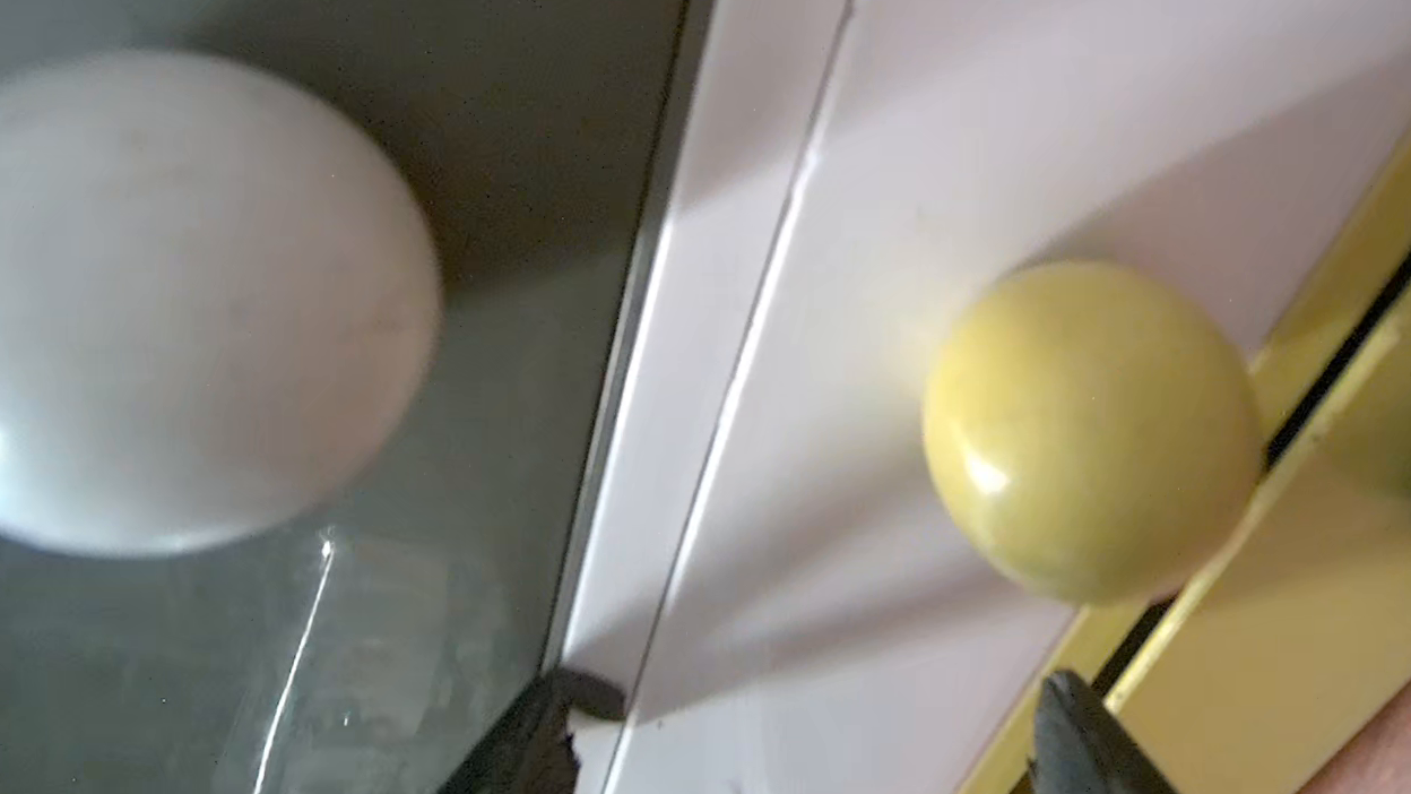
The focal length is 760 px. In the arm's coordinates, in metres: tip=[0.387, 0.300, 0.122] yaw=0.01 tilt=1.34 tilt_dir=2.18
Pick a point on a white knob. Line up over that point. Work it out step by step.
White knob: pixel (136, 303)
Going straight down, the gripper lands at: (1324, 720)
Error right in the image ≈ 0.045 m (measured in the arm's xy plane; from this camera angle, the point appears left of the landing spot)
Error up in the image ≈ 0.023 m
Image right, in the arm's axes = (cos(yaw), sin(yaw)) = (cos(0.01), sin(0.01)) = (1.000, 0.010)
Image up, in the arm's axes = (-sin(yaw), cos(yaw)) = (-0.010, 1.000)
Move = error right × image right + error up × image up = 0.045 × (1.000, 0.010) + 0.023 × (-0.010, 1.000) = (0.045, 0.023) m
Goal = tip + move = (0.387, 0.300) + (0.045, 0.023) = (0.432, 0.323) m
Length of the move = √(0.045² + 0.023²) = 0.051 m
Lined up before the move (within 0.02 m)? 0.051 ≥ 0.02, so no
